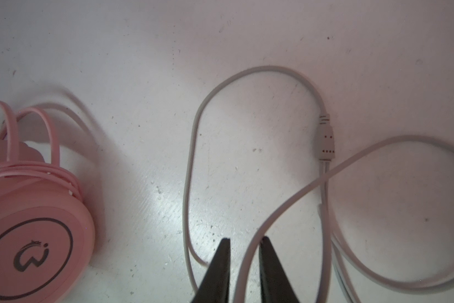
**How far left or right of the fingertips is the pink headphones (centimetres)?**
left: 16.7 cm

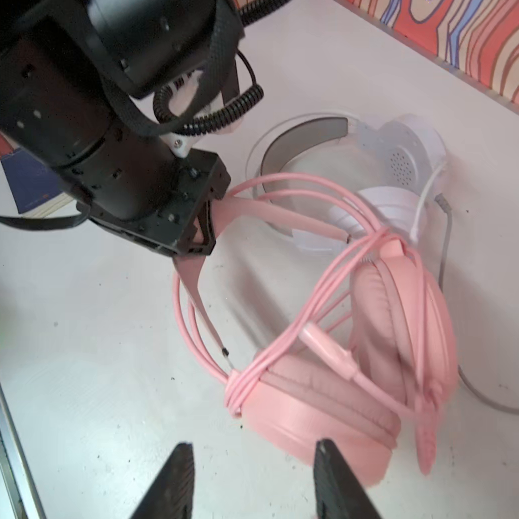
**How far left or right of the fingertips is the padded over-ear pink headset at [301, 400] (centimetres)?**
right: 2.8 cm

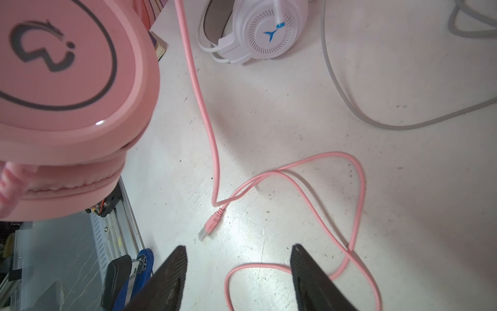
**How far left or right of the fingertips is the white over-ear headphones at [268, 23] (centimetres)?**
right: 4.0 cm

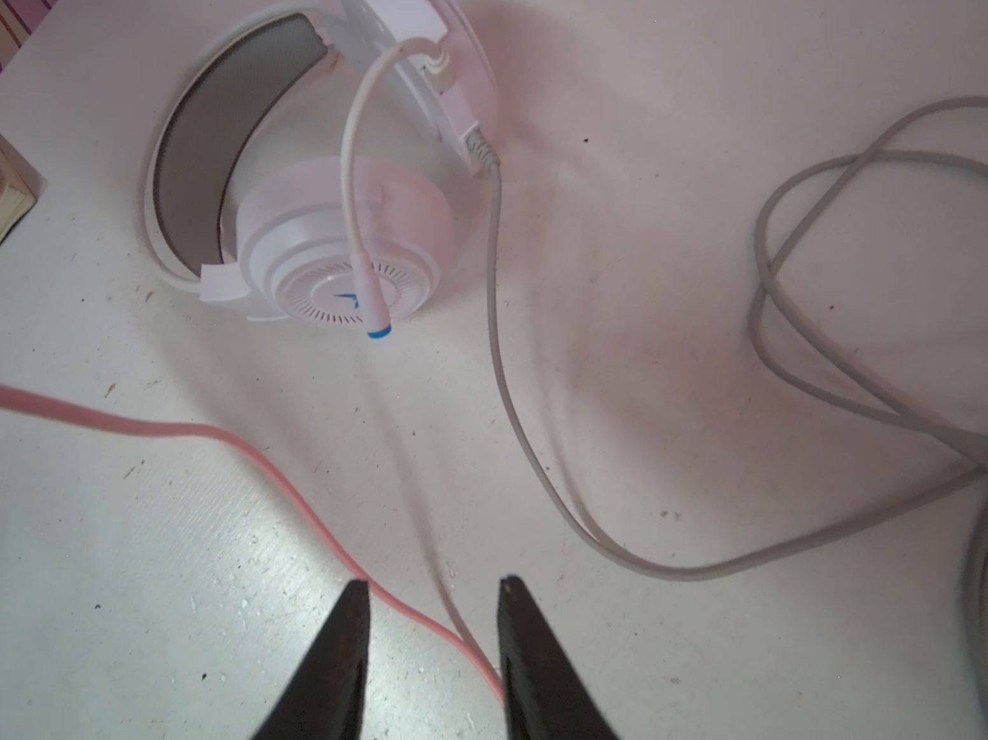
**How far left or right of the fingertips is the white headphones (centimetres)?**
left: 4.4 cm

